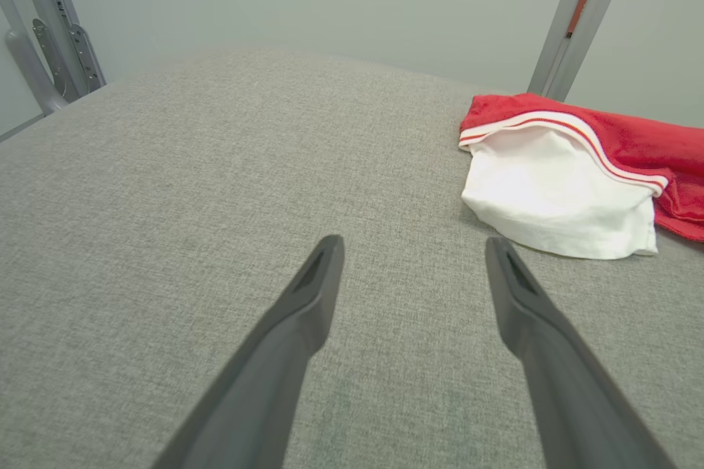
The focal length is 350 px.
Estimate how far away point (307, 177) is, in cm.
22.9
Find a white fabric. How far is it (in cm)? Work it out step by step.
Location: (540, 191)
Edges: (469, 172), (653, 213)
Size in the image = sqrt((653 - 469)**2 + (213 - 172)**2) = 189 px
True size ~ 11.7 cm
Depth = focal length * true size / size in the image = 350 * 11.7 / 189 = 21.7 cm
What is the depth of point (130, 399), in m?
0.135
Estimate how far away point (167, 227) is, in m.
0.190
